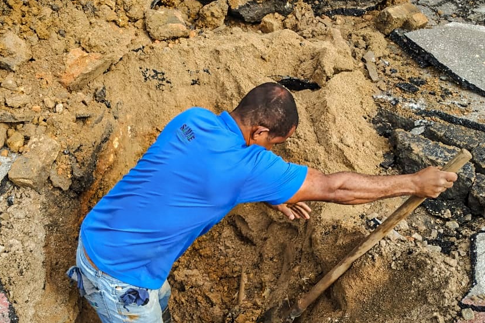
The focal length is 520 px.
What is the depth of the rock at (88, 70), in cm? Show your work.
Edge pixels: (64, 61), (112, 61)
Physical size ≈ 33.9 cm
Size in pixels = 112 − 64 = 48 px
Distance = focal length × physical size / size in pixels = 520 × 33.9 / 48 = 367.2 cm
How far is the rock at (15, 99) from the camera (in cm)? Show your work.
Edge pixels: (5, 99), (29, 101)
Physical size ≈ 15.9 cm
Size in pixels = √((29 − 5)² + (101 − 99)²) = 24 px
Distance = focal length × physical size / size in pixels = 520 × 15.9 / 24 = 344.5 cm
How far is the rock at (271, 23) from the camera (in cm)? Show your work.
Edge pixels: (259, 25), (283, 25)
Physical size ≈ 20.1 cm
Size in pixels = 283 − 259 = 24 px
Distance = focal length × physical size / size in pixels = 520 × 20.1 / 24 = 435.5 cm
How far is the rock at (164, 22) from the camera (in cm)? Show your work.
Edge pixels: (144, 24), (187, 24)
Physical size ≈ 33.1 cm
Size in pixels = 187 − 144 = 43 px
Distance = focal length × physical size / size in pixels = 520 × 33.1 / 43 = 400.3 cm
